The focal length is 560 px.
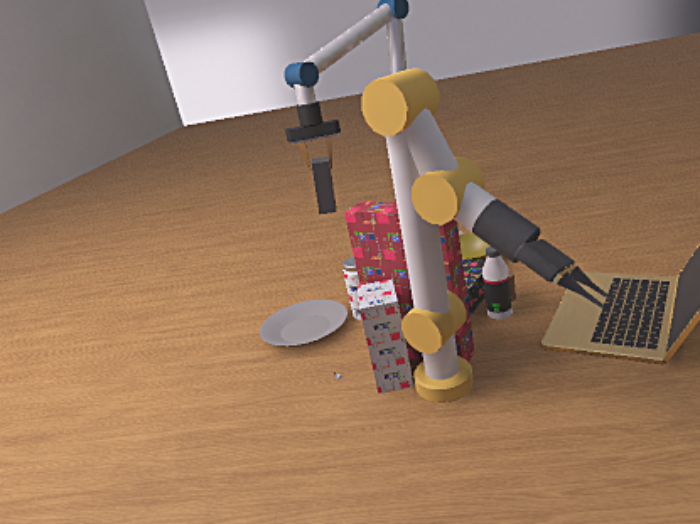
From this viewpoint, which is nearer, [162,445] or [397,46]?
[162,445]

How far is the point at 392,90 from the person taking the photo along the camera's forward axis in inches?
29.95

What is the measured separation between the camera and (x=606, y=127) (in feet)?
8.106

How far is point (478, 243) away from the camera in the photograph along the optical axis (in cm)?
149.6

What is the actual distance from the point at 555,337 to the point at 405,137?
515mm

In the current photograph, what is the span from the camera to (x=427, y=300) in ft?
2.976

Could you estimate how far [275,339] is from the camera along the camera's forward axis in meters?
1.275

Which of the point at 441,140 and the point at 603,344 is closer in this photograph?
the point at 441,140

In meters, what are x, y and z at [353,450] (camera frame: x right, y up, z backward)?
(0.006, -0.306, -0.903)

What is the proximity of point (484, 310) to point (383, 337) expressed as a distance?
339 mm

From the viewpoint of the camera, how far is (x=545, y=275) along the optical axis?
2.349ft

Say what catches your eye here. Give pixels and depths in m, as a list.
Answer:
- block (324,186): 1.495 m
- bottle (496,285): 1.143 m
- box (385,336): 0.978 m
- plate (302,322): 1.337 m

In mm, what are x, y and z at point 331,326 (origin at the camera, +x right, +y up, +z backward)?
(-41, -148, -1288)

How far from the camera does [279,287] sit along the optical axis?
5.144 feet

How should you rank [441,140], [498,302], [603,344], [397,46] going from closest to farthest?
[441,140], [603,344], [498,302], [397,46]

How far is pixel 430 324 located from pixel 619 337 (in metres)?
0.381

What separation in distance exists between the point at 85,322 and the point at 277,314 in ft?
2.046

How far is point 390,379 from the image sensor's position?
3.326 ft
